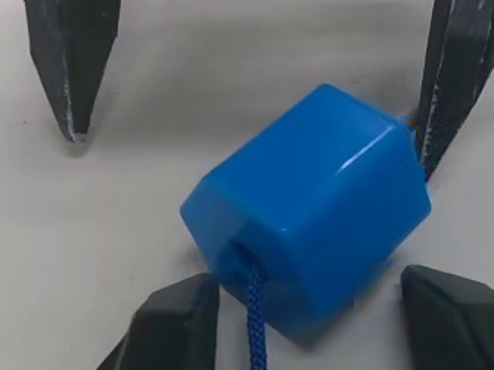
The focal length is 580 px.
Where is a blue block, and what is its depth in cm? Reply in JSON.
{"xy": [316, 199], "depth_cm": 8.1}
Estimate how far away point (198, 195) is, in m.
0.090
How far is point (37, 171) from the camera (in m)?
0.123
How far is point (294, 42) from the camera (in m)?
0.149
